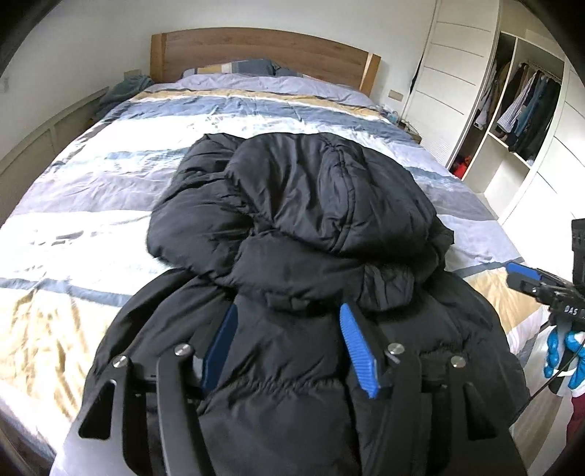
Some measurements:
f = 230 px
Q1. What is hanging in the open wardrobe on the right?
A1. Clothes

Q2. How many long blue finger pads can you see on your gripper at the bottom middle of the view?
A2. There are two blue finger pads.

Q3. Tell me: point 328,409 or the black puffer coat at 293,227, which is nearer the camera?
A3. Point 328,409.

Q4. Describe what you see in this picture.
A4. Puffy black clothing is spread over a bed with striped bedding in a bedroom, with gripper fingers in the foreground and an open wardrobe to the right.

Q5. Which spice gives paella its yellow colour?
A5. Saffron

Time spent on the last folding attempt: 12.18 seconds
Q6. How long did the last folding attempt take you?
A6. 12.18 seconds

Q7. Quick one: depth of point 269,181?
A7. 255mm.

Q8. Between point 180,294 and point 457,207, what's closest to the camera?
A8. Point 180,294.

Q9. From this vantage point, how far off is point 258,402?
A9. 150mm.

